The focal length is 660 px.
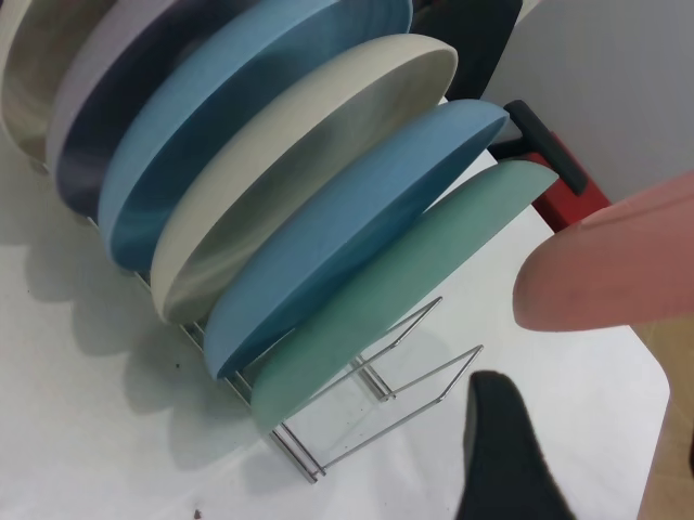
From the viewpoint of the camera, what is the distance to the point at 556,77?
5.993 feet

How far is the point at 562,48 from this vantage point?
5.821 ft

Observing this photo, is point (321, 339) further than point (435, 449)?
No

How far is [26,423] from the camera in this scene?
0.316m

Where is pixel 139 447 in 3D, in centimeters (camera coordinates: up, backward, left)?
(-9.4, -34.5, 11.1)

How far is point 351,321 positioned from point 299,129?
3.23 inches

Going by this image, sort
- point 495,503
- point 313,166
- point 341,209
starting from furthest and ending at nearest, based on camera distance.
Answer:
point 313,166, point 341,209, point 495,503

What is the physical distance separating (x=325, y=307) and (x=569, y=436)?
1.282 feet

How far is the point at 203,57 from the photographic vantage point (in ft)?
0.892

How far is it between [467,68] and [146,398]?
112.7cm

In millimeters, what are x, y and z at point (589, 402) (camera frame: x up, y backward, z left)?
(-131, -646, -227)

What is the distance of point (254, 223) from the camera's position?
16.11 inches

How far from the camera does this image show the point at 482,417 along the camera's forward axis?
4.19 inches

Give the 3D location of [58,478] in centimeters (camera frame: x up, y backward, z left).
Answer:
(-9.9, -31.4, 13.9)

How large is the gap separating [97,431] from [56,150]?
14.0 cm

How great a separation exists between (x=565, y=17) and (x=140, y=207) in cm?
163.8

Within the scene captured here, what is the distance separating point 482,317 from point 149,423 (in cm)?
33.5

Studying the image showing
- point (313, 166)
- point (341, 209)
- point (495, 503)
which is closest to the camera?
point (495, 503)

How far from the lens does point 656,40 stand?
5.408ft

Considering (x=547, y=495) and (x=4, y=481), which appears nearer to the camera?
(x=547, y=495)

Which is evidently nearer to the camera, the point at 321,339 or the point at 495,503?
the point at 495,503

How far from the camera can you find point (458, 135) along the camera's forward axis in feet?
0.942

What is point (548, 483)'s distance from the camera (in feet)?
0.293
